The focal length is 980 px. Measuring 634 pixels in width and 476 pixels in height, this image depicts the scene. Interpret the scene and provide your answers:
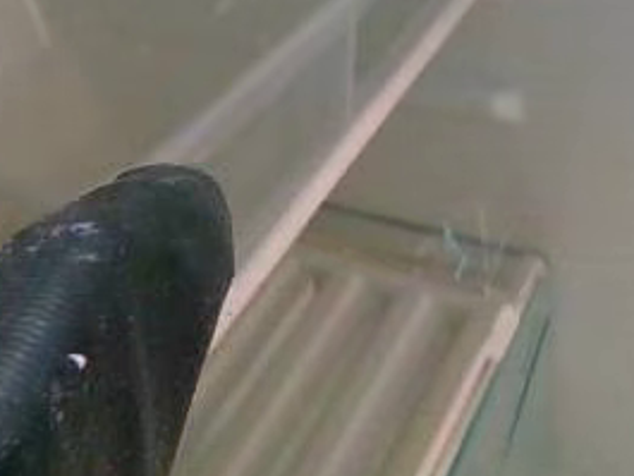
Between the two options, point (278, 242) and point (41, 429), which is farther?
point (278, 242)

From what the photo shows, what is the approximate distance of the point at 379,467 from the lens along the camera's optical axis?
0.394 meters

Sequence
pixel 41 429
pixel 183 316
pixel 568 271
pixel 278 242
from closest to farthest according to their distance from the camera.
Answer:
pixel 41 429, pixel 183 316, pixel 278 242, pixel 568 271

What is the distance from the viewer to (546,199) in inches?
17.44

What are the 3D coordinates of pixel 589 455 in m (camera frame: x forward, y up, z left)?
(0.584, -0.133, -0.166)

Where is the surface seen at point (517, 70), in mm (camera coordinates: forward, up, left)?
(394, 70, -83)

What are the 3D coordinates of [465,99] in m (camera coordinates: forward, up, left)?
(0.418, 0.061, -0.065)

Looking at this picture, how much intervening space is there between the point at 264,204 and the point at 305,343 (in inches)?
6.81

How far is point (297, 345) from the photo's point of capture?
1.450ft

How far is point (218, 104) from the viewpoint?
0.797ft

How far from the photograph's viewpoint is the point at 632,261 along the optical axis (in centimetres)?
44.9

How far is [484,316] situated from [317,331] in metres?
0.075

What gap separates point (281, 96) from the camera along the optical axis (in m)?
0.258

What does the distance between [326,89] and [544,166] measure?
7.18 inches

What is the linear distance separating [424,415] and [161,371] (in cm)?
33.0

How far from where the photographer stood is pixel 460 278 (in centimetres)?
45.4

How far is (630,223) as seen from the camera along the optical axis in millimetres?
431

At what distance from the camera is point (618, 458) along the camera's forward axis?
576 millimetres

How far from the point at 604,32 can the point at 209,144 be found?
0.192 metres

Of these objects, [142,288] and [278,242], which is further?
[278,242]

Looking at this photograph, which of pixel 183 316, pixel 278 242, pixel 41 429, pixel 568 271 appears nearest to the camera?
pixel 41 429
